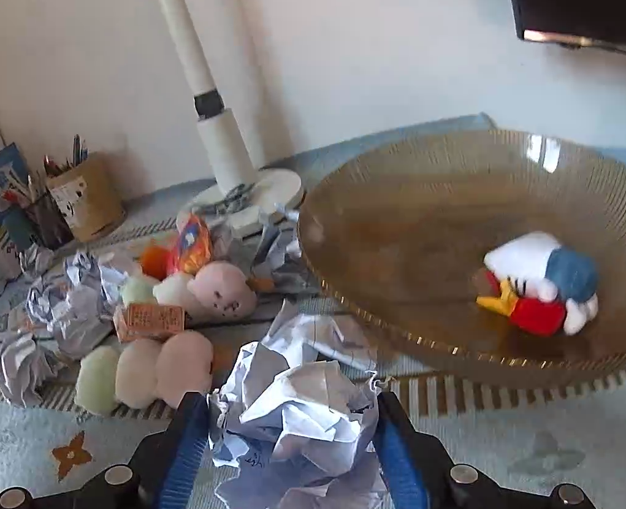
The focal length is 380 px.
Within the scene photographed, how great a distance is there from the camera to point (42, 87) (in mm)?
468

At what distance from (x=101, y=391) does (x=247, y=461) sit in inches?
7.19

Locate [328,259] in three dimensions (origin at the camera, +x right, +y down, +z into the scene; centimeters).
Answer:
(1.0, 0.3, 24.3)

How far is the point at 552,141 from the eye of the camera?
0.28m

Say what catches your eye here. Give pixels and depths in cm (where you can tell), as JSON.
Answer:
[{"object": "crumpled paper ball", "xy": [299, 439], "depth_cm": 9.8}, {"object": "glass bowl", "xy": [404, 213]}]

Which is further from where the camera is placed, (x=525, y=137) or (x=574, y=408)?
(x=525, y=137)

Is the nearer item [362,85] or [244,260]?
[244,260]

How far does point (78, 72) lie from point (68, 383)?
46.8 centimetres

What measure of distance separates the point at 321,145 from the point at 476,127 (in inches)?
8.30

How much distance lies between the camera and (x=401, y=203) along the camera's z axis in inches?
12.77

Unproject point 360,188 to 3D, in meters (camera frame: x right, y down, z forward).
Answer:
(0.039, -0.055, 0.308)

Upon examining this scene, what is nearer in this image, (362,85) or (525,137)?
(525,137)

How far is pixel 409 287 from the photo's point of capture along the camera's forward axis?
0.27 m

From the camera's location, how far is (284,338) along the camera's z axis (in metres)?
0.22

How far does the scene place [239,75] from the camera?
1.506 feet

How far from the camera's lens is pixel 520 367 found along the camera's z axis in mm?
119

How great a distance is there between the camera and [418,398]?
0.647 ft

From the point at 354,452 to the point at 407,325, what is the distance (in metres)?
0.15
